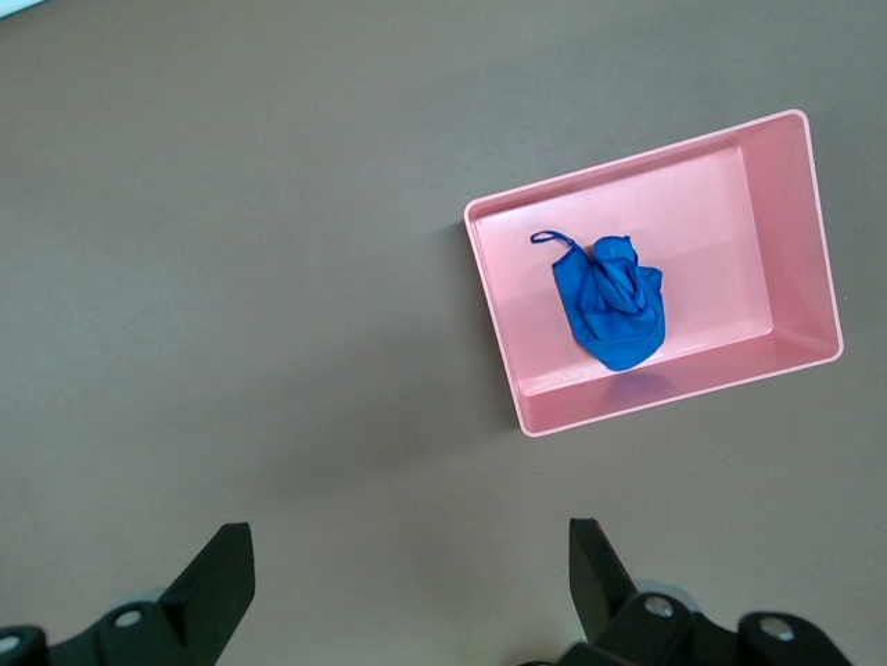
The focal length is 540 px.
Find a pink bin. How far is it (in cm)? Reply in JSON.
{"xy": [715, 208], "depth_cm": 58.4}
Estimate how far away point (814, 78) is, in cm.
55.6
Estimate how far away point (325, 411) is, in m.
0.645
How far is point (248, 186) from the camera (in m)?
0.598
